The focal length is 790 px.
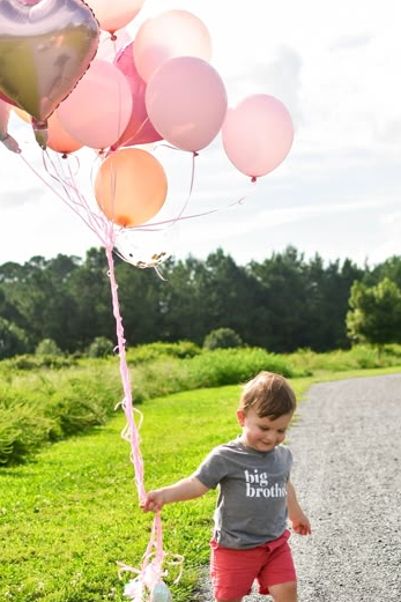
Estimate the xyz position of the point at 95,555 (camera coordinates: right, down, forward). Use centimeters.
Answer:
(-71, 171, 526)

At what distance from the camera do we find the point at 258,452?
356 cm

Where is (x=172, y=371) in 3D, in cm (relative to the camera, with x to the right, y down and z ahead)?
(-83, 211, 2352)

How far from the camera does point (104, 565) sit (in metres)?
5.00

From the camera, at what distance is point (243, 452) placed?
140 inches

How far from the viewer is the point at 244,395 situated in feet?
11.4

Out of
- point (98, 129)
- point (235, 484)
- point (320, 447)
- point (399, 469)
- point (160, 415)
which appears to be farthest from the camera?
point (160, 415)

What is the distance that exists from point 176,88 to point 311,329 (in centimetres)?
6024

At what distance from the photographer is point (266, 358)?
2687cm

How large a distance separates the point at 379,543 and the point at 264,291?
60.9 m

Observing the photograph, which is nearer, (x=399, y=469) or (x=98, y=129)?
(x=98, y=129)

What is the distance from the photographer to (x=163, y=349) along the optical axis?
34.8 meters

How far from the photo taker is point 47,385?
14.4 metres

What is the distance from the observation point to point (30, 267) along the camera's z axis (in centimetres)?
7573

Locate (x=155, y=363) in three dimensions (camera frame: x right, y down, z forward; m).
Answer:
(-1.52, 2.11, 26.59)

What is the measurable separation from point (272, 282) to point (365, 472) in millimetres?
58525

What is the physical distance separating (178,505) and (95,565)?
6.10 feet

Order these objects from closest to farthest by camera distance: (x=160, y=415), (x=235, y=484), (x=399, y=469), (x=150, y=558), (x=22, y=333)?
(x=235, y=484), (x=150, y=558), (x=399, y=469), (x=160, y=415), (x=22, y=333)

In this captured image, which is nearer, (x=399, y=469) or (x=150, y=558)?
(x=150, y=558)

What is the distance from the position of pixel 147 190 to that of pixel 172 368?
1947cm

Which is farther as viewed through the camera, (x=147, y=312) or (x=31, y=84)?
(x=147, y=312)

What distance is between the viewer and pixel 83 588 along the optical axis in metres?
4.58

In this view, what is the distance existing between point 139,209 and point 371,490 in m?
3.98
